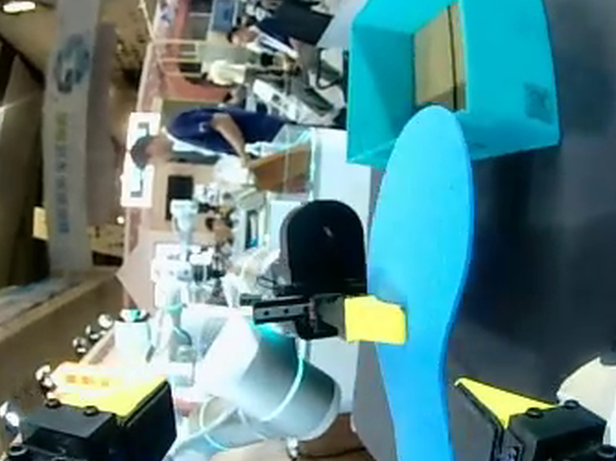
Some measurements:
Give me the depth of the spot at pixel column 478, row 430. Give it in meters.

Its depth is about 0.085 m.

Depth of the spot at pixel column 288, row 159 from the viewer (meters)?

Approximately 1.498 m.

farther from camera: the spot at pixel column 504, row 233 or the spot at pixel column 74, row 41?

It would be the spot at pixel column 74, row 41.

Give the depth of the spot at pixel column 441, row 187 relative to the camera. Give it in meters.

About 0.190 m.

